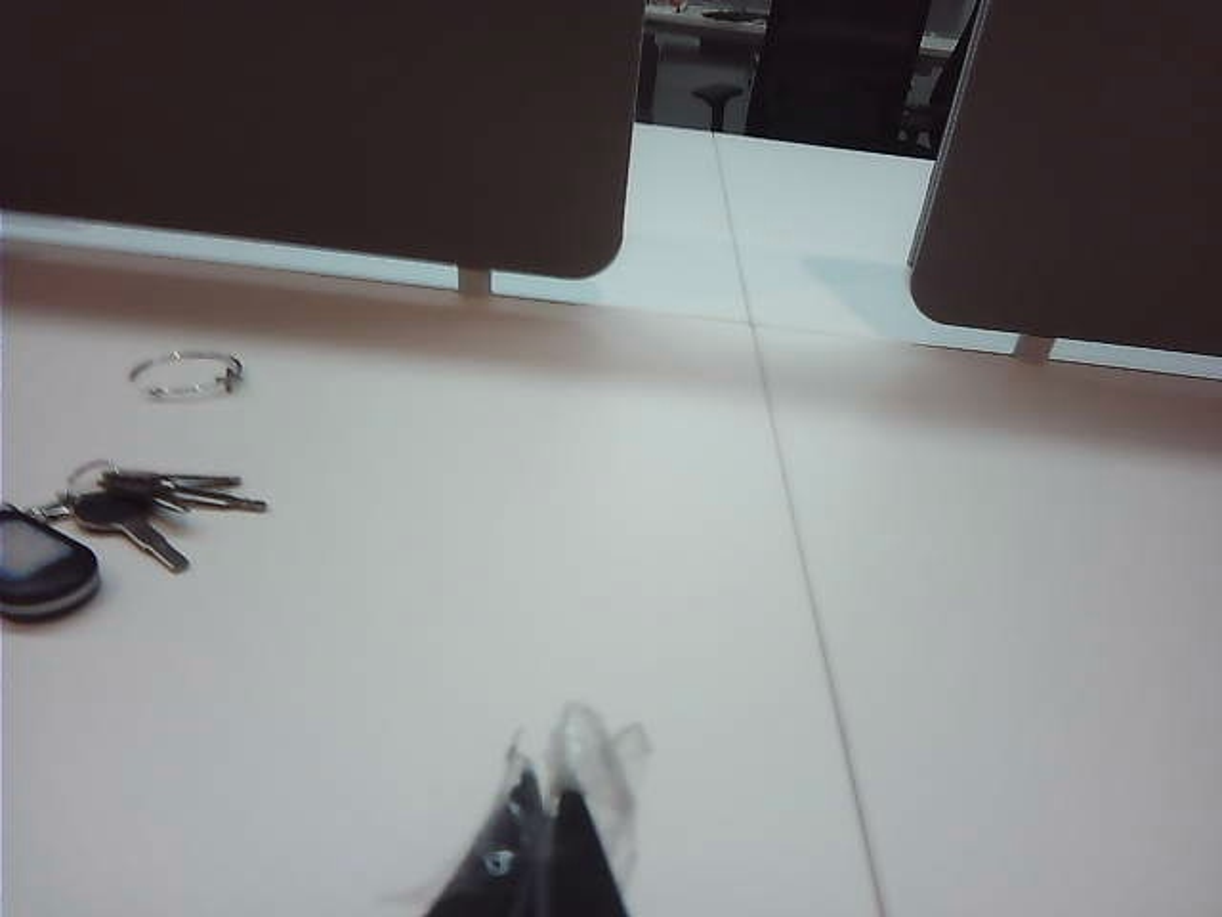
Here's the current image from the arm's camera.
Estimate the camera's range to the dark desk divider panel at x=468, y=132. About 534 millimetres
